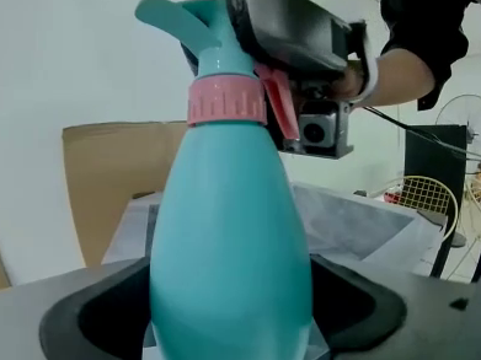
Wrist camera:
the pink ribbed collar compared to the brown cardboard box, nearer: The pink ribbed collar.
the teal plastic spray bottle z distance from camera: 6.3 cm.
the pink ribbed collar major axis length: 3.6 cm.
